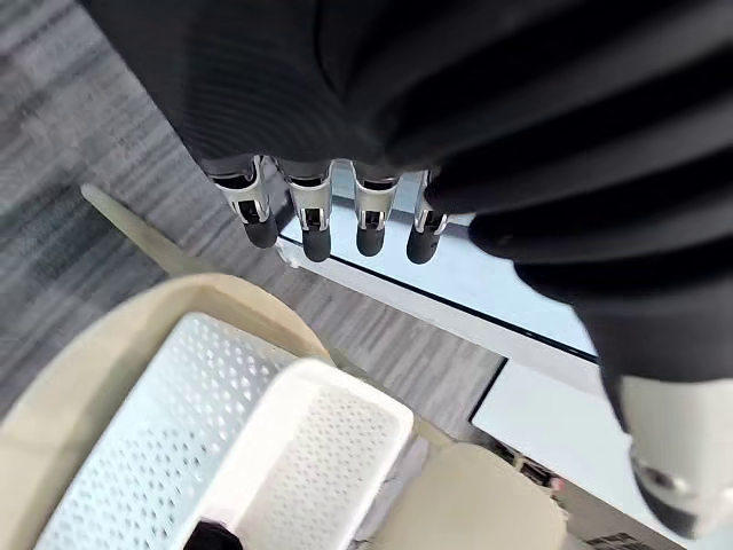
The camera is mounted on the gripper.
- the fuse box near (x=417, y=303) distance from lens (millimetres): Fuse box not found.
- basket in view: Yep.
